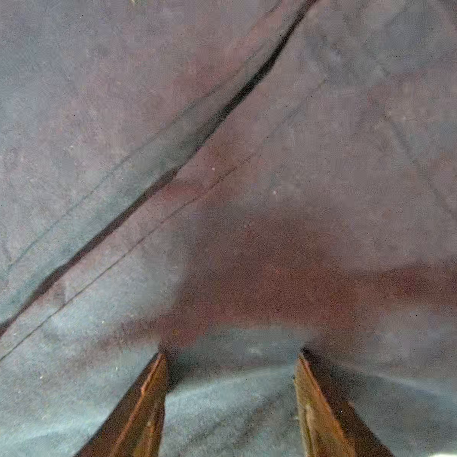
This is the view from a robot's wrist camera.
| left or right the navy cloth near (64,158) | left |
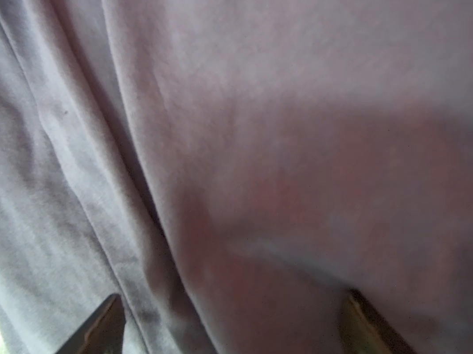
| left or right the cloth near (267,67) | right |
